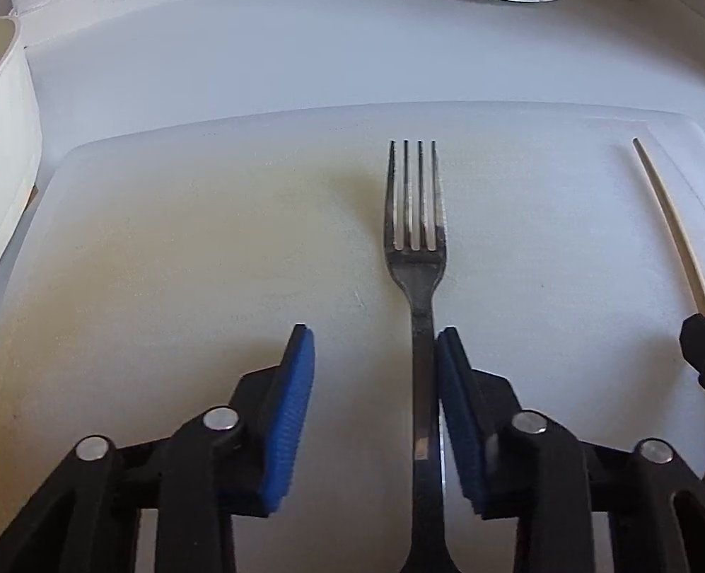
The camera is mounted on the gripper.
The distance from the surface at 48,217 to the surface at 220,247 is 10.1 centimetres.
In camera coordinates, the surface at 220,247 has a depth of 16.0 centimetres.
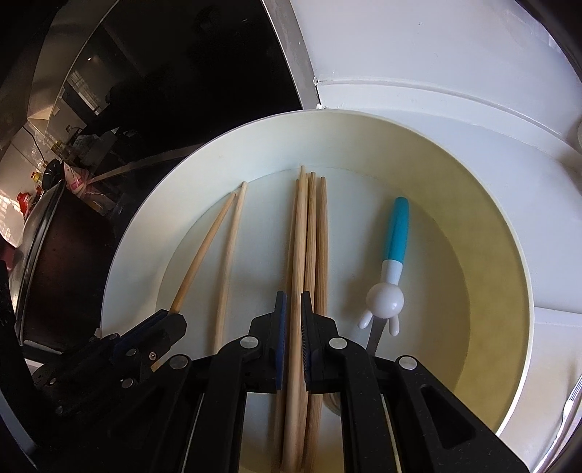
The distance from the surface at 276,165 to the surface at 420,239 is 14.0 centimetres.
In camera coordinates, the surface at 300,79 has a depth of 20.1 centimetres.
